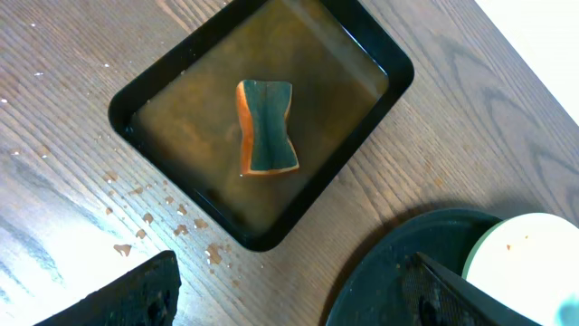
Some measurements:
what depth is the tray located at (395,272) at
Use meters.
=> 0.336 m.
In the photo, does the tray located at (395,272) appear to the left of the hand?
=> No.
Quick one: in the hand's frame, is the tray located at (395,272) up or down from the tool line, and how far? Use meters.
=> Down 0.187 m.
